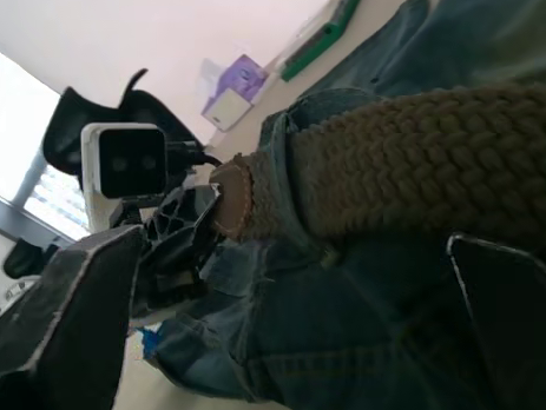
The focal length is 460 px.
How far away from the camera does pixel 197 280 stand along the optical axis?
0.795 ft

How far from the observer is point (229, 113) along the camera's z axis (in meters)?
0.87

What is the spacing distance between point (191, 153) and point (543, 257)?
248 mm

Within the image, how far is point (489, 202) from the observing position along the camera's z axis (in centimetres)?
8.2

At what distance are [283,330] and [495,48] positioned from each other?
202 mm

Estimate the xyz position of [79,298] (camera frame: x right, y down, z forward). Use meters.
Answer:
(-0.029, 0.014, 0.069)

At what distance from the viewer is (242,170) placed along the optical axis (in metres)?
0.17

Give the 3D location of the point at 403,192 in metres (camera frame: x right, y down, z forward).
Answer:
(0.026, -0.002, 0.092)

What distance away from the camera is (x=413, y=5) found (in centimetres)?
44.1

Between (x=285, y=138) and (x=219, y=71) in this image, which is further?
(x=219, y=71)

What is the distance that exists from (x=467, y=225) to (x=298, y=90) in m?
0.59

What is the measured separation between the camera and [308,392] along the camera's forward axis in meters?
0.20

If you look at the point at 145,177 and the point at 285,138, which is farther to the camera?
the point at 145,177

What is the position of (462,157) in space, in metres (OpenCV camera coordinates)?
(0.037, -0.009, 0.089)

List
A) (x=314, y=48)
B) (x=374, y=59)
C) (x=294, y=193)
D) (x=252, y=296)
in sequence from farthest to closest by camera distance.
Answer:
(x=314, y=48)
(x=374, y=59)
(x=252, y=296)
(x=294, y=193)

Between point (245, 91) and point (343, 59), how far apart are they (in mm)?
320

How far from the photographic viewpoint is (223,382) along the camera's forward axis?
27.2cm

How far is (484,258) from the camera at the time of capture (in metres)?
0.09

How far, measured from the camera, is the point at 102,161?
25.8 cm

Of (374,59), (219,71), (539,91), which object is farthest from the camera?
(219,71)

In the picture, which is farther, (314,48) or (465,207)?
(314,48)

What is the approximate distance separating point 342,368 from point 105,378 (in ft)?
0.41

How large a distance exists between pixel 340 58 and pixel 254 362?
0.44m
